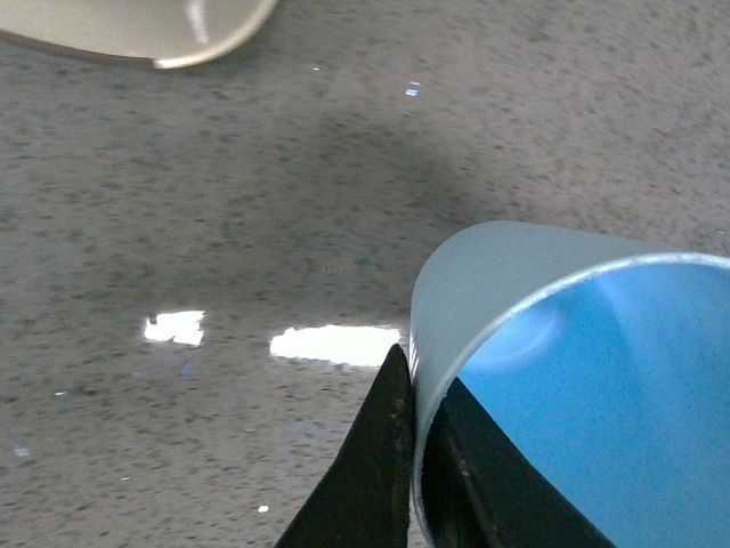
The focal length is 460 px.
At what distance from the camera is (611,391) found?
0.448 feet

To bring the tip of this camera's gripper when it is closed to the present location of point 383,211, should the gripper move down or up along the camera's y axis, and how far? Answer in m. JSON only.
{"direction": "up", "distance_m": 0.046}

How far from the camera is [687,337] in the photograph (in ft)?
0.382

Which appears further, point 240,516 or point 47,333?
point 240,516

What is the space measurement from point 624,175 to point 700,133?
0.048m

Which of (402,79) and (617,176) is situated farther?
(617,176)

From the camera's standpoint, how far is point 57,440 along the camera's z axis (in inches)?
6.42

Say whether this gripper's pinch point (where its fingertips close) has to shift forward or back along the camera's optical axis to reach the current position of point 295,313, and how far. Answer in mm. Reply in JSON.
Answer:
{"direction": "forward", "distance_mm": 78}

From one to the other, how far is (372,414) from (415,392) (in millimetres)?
11

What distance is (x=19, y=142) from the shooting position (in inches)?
5.89

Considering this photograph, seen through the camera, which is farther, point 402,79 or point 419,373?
point 402,79

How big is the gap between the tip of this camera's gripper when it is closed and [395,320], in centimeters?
8.9

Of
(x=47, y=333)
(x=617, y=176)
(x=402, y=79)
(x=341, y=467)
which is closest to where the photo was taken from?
(x=341, y=467)

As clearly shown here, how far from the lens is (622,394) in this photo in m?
0.134

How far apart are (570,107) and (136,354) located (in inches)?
8.13

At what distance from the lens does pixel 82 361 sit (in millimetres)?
162

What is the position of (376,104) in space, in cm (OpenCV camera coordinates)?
(0.5, -6.9, 17.8)

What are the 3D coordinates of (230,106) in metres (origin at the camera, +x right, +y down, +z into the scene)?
(-0.049, -0.063, 0.165)

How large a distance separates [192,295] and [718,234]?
0.252 meters

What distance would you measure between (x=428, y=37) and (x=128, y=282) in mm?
148

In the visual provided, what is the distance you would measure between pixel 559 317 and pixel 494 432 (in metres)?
0.101

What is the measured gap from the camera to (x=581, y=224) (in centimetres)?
20.8

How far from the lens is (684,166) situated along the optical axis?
21.9 cm

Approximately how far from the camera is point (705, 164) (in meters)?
0.222

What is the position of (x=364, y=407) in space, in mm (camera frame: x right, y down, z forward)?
(0, 22, 79)

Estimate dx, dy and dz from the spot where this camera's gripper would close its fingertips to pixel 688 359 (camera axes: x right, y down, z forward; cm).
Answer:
(7.4, 0.2, 1.5)

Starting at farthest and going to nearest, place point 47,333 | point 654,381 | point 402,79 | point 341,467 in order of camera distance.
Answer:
point 402,79 → point 47,333 → point 654,381 → point 341,467
